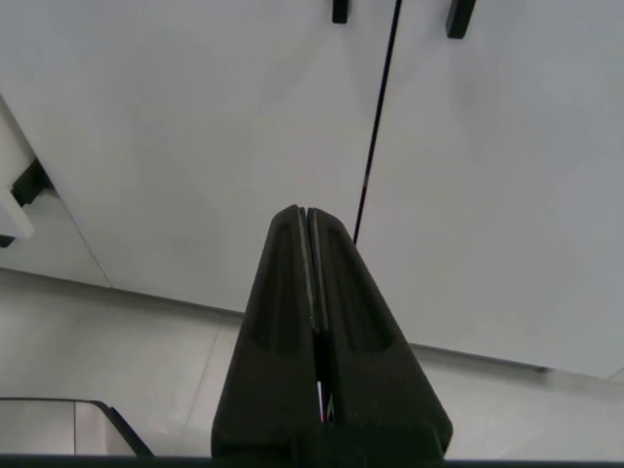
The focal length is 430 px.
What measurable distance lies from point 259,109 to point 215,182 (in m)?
0.116

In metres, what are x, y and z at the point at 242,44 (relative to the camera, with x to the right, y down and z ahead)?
(-0.056, -0.151, 0.336)

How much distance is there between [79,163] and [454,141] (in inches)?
15.80

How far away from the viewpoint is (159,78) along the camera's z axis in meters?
0.369

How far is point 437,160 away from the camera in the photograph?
1.320 ft

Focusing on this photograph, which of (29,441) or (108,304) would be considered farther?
(108,304)

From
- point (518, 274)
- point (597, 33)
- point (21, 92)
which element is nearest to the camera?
point (597, 33)

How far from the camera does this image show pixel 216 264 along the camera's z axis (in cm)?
59.9

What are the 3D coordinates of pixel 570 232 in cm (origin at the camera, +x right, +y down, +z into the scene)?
(25.8, -0.2, 45.2)

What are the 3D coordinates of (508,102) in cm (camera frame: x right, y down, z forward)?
(15.4, -10.4, 34.9)

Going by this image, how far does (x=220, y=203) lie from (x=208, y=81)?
0.529 feet

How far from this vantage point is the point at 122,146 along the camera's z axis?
44.1cm

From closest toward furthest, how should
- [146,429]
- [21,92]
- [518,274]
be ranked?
1. [21,92]
2. [518,274]
3. [146,429]

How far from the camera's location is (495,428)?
2.435 ft

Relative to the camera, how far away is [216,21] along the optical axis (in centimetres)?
32.3

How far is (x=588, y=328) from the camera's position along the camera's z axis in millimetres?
585

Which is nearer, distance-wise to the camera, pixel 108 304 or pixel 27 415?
pixel 27 415

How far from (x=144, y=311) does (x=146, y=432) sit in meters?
0.219

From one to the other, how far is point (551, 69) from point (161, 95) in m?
0.318

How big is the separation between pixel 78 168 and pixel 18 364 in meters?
0.464

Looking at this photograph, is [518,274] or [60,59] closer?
[60,59]

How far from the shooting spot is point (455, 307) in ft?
1.935

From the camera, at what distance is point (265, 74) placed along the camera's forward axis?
0.353m
